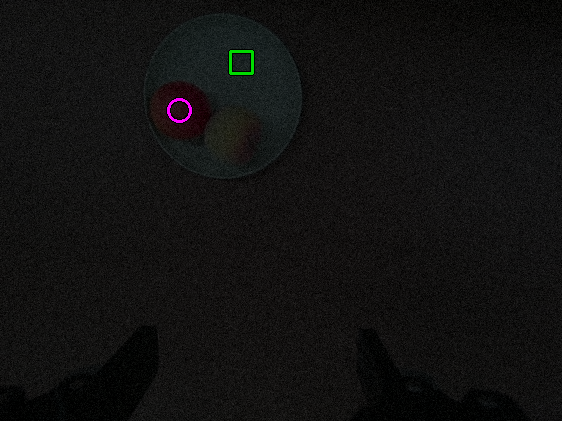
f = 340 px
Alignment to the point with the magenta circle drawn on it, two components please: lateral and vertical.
4.8 inches to the left, 6.3 inches up
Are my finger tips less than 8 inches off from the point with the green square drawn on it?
no
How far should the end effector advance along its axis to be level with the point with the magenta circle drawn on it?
around 11.7 inches
